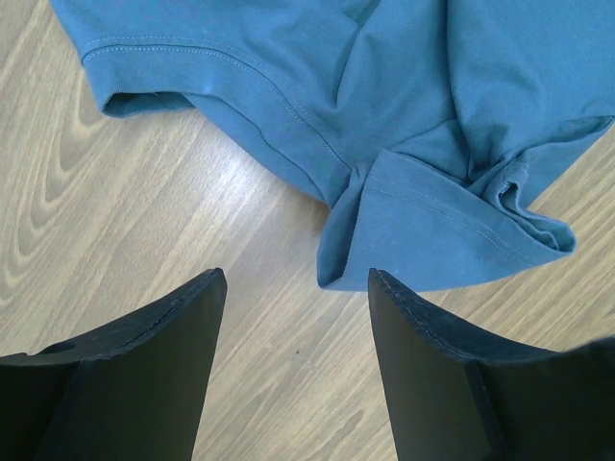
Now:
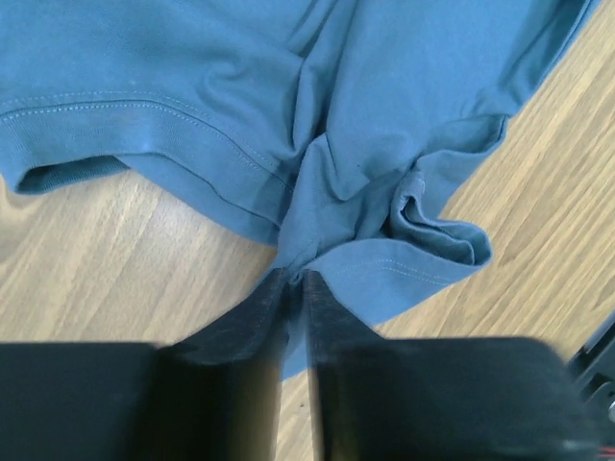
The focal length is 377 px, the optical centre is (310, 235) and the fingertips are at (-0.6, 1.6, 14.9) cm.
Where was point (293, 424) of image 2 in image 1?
[286, 369]
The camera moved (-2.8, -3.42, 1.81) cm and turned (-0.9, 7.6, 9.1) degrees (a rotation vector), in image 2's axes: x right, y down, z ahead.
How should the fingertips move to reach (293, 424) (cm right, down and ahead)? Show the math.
In image 1: (286, 369)
Lens distortion: small
Corrected for the turn = (286, 369) rotated by (0.9, -7.6, -9.1) degrees = (257, 370)
Disparity in y = 370 - 424 = -54 px
Pixels from centre = 370 - 235 = 135 px
Depth = (focal length * move down - pixels from centre * move ahead) / disparity = (377 * (-3.42) - 135 * 1.81) / (-54) = (-1289.34 - 244.35) / (-54) = -1533.69 / (-54) = 28.4 cm
Right of the camera = (x - centre x) * depth / focal length = (293 - 310) * 28.4 / 377 = -1.3 cm
Down from the camera = (y - centre y) * depth / focal length = (424 - 235) * 28.4 / 377 = 14.2 cm
Offset = (right, down, depth) - fingertips = (-1.3, 14.2, 28.4) - (-0.6, 1.6, 14.9) = (-0.7, 12.6, 13.5) cm
Between the fingers? no
